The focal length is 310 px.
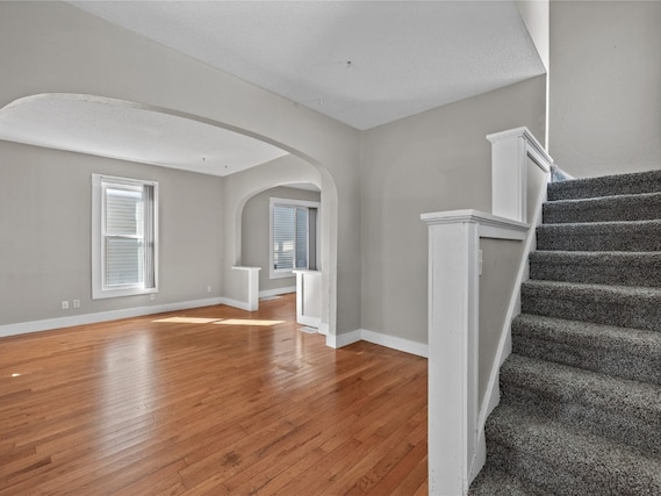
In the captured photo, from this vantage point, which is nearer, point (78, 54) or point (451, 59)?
point (78, 54)

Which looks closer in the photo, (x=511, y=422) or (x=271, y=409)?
(x=511, y=422)

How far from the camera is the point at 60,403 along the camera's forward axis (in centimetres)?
234

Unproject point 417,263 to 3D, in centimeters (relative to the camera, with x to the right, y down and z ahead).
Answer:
(95, 16, 340)

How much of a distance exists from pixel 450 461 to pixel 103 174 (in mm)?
5688

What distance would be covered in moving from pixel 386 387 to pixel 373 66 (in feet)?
8.75

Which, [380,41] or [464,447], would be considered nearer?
[464,447]

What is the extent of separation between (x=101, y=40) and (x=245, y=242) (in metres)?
4.85

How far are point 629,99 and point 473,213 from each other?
12.0ft

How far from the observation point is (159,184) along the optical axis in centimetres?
537

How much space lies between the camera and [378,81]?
109 inches

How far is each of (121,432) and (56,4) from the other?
2667 millimetres

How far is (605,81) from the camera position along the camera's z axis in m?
3.50

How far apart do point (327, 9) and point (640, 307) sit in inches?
94.0

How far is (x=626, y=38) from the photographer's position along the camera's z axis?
3394 mm

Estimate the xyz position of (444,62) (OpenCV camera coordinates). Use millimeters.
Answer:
(899, -1470, 2466)

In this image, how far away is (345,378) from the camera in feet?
9.27

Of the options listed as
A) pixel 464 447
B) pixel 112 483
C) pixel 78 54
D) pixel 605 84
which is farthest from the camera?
pixel 605 84

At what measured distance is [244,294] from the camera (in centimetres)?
571

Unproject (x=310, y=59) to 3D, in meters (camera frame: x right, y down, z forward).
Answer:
(-0.16, -1.48, 2.43)

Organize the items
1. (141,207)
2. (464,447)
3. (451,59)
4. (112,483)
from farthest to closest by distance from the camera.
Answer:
(141,207)
(451,59)
(112,483)
(464,447)

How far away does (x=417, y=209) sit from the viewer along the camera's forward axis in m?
3.42

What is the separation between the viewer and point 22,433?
1.96m
